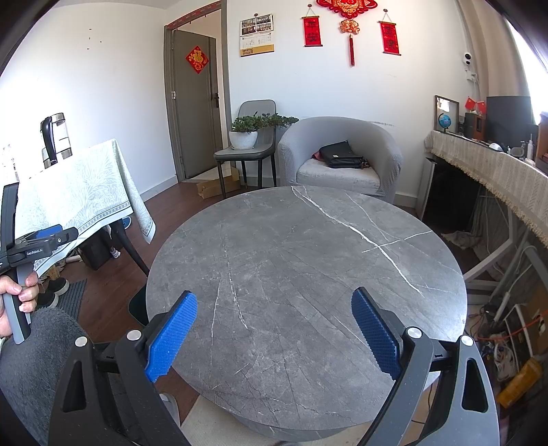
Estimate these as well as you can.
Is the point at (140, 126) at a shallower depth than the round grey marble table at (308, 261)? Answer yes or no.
no
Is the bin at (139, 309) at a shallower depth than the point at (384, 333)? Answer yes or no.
no
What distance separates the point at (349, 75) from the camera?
1.218 metres
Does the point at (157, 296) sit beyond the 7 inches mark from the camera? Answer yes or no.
yes
